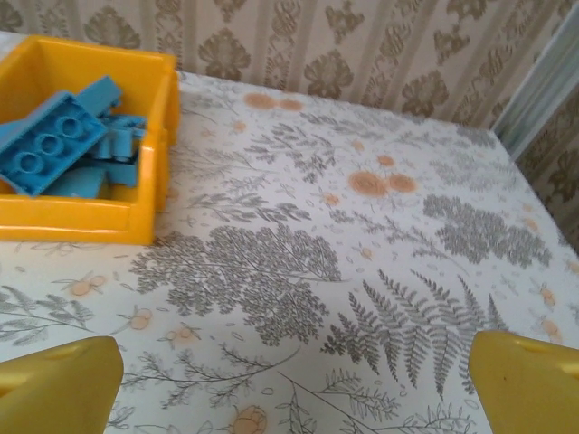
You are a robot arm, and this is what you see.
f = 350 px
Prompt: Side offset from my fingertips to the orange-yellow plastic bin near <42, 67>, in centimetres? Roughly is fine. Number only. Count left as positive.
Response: 21

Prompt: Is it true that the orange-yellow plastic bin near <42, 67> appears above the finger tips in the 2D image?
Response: Yes

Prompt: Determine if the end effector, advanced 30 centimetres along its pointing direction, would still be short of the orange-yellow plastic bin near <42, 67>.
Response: No

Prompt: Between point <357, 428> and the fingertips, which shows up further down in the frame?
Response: Point <357, 428>

